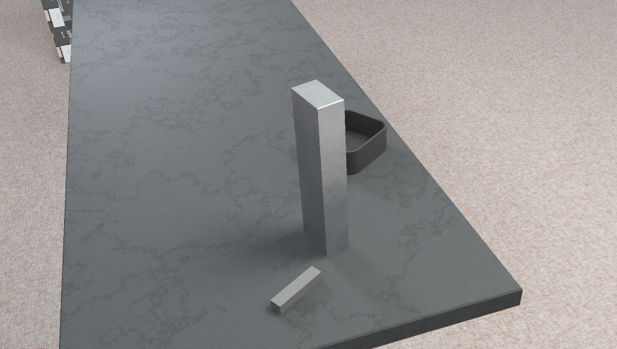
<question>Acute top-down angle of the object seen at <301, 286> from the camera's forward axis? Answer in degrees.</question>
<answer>45</answer>
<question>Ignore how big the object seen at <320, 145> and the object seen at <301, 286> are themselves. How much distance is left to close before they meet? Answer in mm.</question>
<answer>31</answer>
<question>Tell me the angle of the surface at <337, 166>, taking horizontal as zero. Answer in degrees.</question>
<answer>90</answer>
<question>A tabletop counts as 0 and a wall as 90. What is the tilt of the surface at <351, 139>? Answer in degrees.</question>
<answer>0</answer>
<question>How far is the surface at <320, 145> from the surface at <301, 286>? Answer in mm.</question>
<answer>169</answer>
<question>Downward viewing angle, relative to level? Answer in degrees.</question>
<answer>36</answer>
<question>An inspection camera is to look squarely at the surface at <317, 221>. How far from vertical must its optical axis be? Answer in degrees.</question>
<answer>90</answer>
